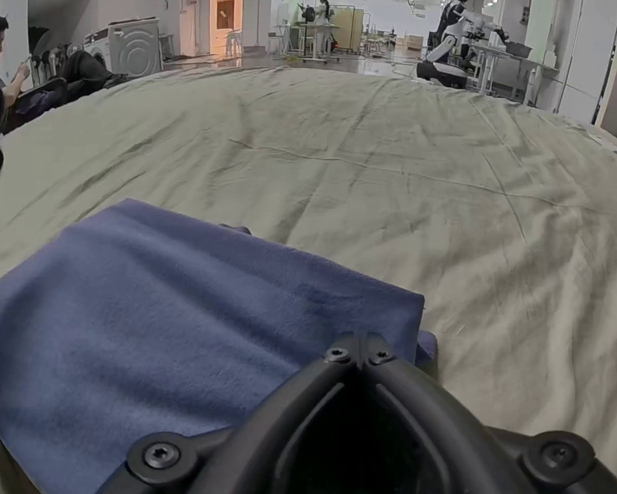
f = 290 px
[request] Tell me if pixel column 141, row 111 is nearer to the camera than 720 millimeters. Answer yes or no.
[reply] Yes
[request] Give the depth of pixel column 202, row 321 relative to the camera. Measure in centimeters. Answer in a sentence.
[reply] From the viewpoint of this photo, pixel column 202, row 321 is 13 centimeters away.
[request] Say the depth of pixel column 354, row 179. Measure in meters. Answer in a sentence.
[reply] Seen from the camera, pixel column 354, row 179 lies at a depth of 0.28 meters.
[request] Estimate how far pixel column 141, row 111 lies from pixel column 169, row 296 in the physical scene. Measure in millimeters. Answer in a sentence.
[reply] The 3D distance between pixel column 169, row 296 and pixel column 141, row 111 comes to 573 millimeters.
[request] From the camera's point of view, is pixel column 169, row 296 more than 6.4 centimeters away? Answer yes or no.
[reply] Yes
